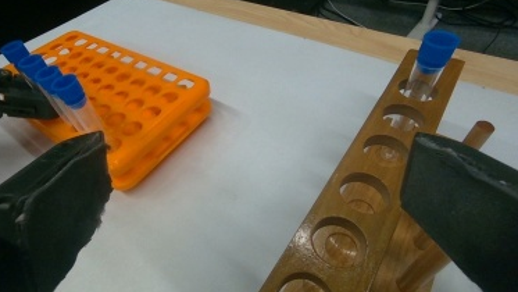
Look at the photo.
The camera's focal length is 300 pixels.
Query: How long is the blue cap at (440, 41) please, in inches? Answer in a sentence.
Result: It measures roughly 0.8 inches.
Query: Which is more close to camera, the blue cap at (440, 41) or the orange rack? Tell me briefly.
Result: The blue cap, I think.
